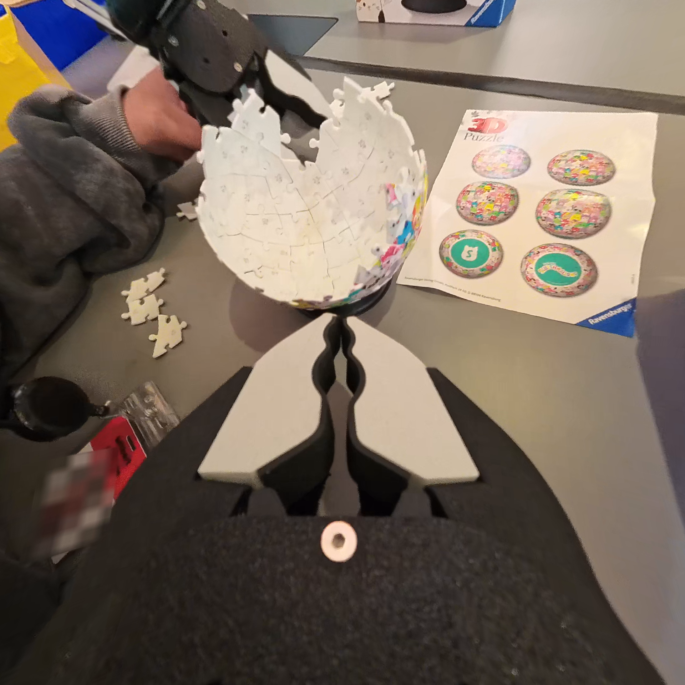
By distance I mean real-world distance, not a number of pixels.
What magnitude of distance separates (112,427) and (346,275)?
20.9cm

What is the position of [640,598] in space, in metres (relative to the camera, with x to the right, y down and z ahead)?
(0.135, 0.116, 0.130)

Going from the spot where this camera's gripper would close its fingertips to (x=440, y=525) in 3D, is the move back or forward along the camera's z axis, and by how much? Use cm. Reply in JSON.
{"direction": "back", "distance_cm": 9.2}

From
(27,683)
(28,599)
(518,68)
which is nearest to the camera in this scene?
(27,683)

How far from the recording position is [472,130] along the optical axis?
0.887 feet

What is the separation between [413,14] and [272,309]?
0.427 meters

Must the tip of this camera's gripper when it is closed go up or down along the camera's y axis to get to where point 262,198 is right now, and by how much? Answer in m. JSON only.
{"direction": "up", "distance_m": 0.090}

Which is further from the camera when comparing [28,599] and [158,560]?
[28,599]

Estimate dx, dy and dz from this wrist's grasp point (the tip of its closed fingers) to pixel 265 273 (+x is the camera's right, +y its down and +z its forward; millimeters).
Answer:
(-48, -33, 39)

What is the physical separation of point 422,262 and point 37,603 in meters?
0.343

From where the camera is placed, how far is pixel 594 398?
0.541 ft

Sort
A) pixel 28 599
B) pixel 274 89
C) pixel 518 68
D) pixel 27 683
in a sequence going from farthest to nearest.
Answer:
pixel 518 68
pixel 274 89
pixel 28 599
pixel 27 683

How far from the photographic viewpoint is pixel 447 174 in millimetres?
255

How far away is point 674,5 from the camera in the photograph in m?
0.280

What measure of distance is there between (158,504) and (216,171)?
6.96 inches

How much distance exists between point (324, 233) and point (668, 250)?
0.773 feet

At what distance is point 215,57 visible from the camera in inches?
8.29

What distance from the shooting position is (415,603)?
0.043 meters

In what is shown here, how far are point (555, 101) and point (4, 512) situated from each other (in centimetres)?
56.5

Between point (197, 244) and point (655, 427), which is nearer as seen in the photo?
point (655, 427)

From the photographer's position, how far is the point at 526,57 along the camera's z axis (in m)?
0.295

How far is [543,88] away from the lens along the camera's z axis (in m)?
0.273

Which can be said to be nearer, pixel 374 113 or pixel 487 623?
pixel 487 623

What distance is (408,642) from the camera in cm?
3.9

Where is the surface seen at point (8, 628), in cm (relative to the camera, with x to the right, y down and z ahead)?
(-20.8, 17.8, 17.9)

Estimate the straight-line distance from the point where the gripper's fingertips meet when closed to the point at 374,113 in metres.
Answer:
0.130

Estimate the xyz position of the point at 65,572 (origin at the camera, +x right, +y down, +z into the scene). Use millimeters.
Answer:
(-179, 149, 185)
